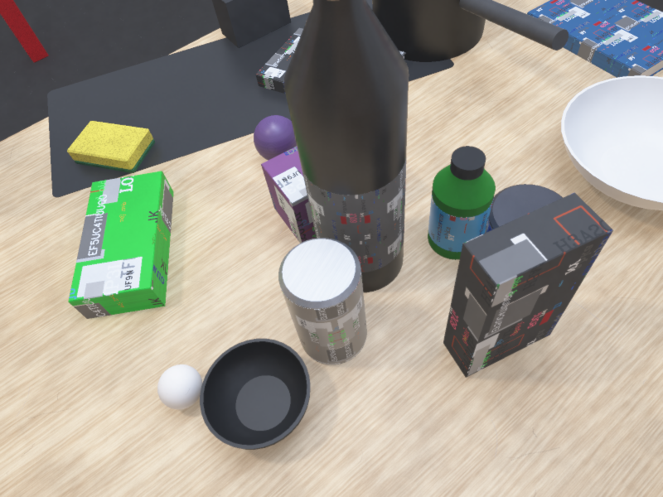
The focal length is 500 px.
> So how far away from us is the box near [124, 247] in this picture (millimeters)? Roughly is fine.
532 millimeters.
> Measure the straight-line distance from the spot at [158, 257] to the can near [325, 299]. Measure in millimeters. Roughly is fine.
241 millimeters.
> What's the spatial distance between the spot at [445, 306] and the ball near [273, 137] (millimeters)? Roughly is fine.
279 millimeters.
> Does the ball near [273, 137] appear deeper in the image than the spot at [91, 35]? (yes/no)
No.
> the depth at the can near [325, 299] (millimeters)? Roughly is fine.
377 millimeters.
> Give me the range from the camera to the spot at [227, 105]. Measure in millimeters. Roughly is fine.
711 millimeters.
> If I'm looking through this camera, how far away is the spot at [283, 219] (millimeters)? Roughly is fine.
581 millimeters.
